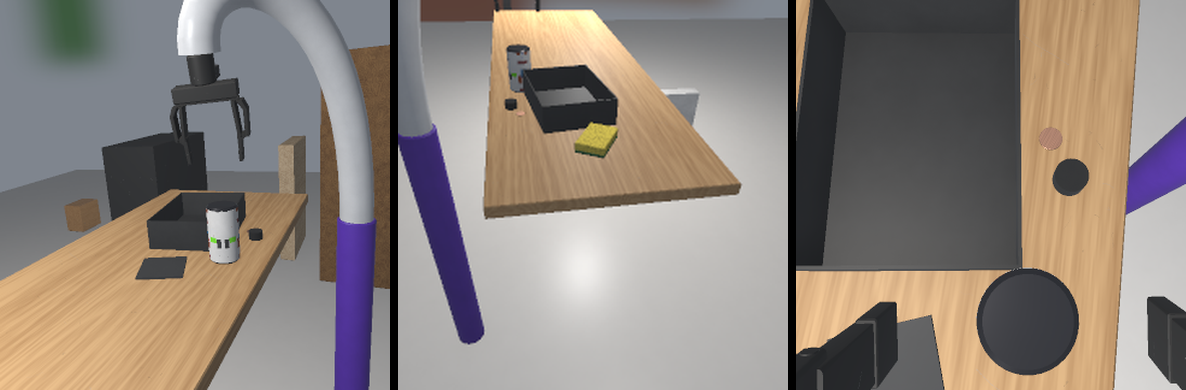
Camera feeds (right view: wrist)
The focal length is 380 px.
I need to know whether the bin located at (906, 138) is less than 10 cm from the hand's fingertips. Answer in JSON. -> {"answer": false}
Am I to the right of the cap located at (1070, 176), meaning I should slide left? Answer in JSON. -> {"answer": false}
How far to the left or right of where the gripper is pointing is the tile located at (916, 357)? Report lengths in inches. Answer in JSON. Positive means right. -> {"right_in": -3.7}
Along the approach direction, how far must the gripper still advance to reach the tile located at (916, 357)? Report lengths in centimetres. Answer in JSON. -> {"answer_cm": 19.0}
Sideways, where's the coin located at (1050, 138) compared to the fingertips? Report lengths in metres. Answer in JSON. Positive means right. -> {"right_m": 0.032}
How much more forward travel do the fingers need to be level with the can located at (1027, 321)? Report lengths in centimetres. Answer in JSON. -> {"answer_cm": 8.8}
